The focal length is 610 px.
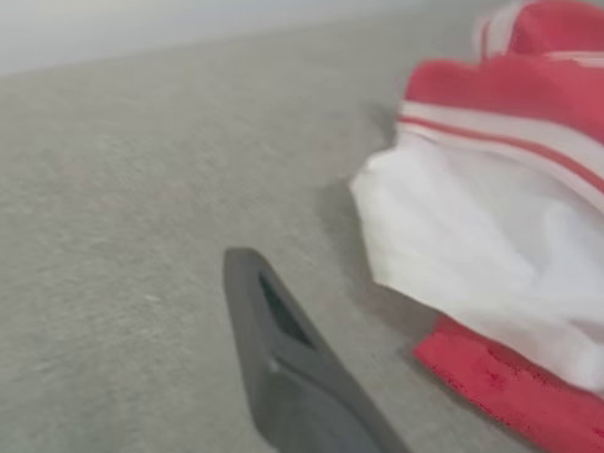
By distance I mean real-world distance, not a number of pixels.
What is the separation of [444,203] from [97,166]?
13.9cm

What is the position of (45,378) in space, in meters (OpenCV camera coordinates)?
(-0.077, 0.048, 0.176)

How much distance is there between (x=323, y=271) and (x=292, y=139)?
0.086m

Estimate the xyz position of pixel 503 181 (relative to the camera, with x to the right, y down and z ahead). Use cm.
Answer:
(7.2, -1.7, 25.8)

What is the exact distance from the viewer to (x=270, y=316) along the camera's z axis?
0.092m

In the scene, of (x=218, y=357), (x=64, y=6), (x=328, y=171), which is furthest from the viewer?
(x=64, y=6)

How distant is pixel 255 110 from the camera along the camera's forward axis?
317 millimetres

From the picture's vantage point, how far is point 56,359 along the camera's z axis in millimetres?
181

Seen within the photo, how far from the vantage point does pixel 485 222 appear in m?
0.250

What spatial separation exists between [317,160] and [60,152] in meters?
0.118

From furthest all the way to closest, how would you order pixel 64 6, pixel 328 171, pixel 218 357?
pixel 64 6 → pixel 328 171 → pixel 218 357

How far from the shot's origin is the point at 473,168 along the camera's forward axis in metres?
0.265

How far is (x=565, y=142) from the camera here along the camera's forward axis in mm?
247

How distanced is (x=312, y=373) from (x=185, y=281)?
142 millimetres

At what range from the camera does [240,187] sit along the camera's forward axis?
26.5 cm

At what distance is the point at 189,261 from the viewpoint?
0.741ft

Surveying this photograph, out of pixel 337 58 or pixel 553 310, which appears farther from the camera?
pixel 337 58

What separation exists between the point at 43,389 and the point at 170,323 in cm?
4.8

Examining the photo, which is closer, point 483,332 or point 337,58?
point 483,332

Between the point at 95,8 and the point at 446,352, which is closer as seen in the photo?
the point at 446,352

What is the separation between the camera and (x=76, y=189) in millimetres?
240

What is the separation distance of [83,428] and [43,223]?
0.088 metres

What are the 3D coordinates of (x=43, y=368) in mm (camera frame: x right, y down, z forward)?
(-79, 45, 178)
